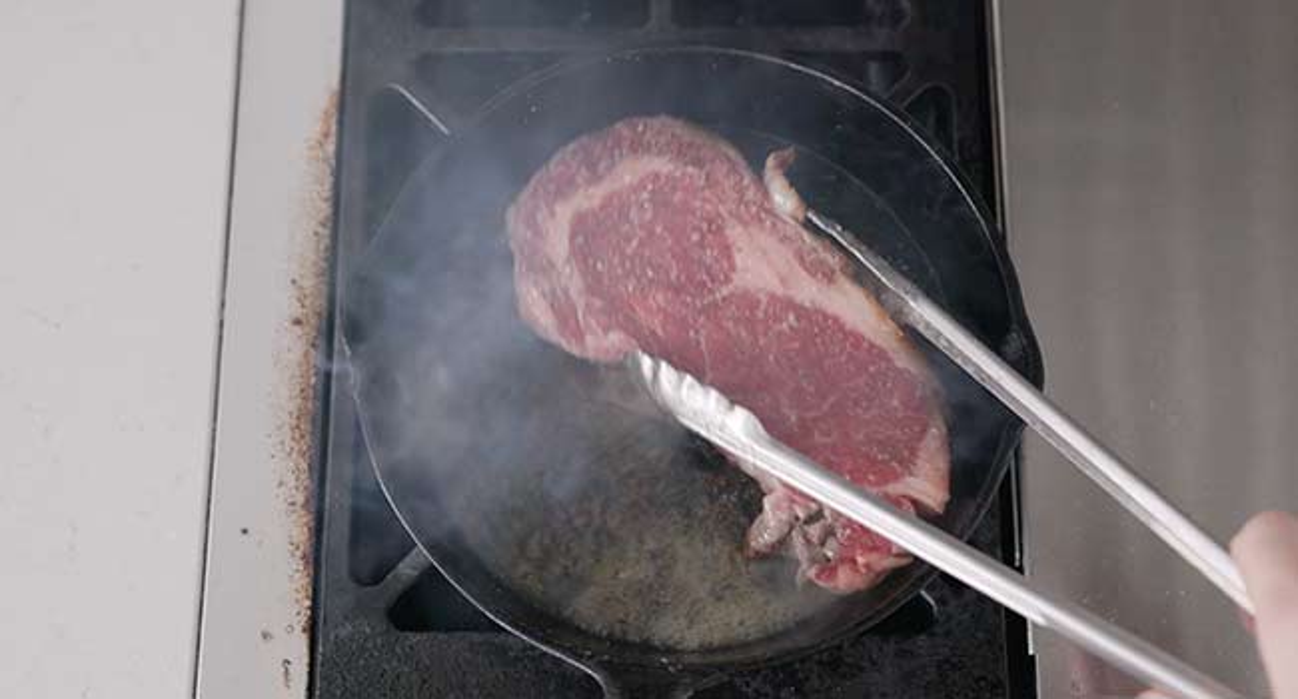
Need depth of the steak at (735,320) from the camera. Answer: I'd estimate 85.9 centimetres.
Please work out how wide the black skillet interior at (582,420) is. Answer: Probably around 27.9 centimetres.
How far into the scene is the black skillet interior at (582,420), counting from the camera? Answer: Close to 86.0 centimetres.
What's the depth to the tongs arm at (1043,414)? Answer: Estimated at 75.5 centimetres.
